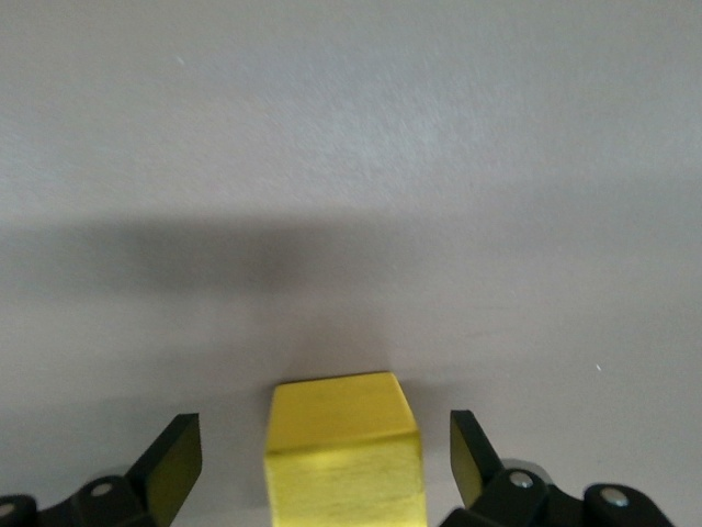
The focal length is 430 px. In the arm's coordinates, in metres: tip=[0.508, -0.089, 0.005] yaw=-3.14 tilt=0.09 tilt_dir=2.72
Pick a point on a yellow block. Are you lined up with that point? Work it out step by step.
Yellow block: pixel (342, 448)
Where the gripper would land: (325, 419)
Offset right in the image ≈ 0.004 m
Offset up in the image ≈ 0.008 m (as if seen from straight overhead; perspective puts the point's pixel below the landing spot)
Image right, in the arm's axes = (cos(yaw), sin(yaw)) = (cos(-3.14), sin(-3.14)) = (-1.000, -0.002)
Image up, in the arm's axes = (-sin(yaw), cos(yaw)) = (0.002, -1.000)
Move = offset right × image right + offset up × image up = 0.004 × (-1.000, -0.002) + 0.008 × (0.002, -1.000) = (-0.004, -0.008) m
Target = tip + move = (0.508, -0.089) + (-0.004, -0.008) = (0.504, -0.097) m
Length of the move = √((-0.004)² + (-0.008)²) = 0.009 m
Lined up (within 0.02 m)? 0.009 < 0.02, so yes
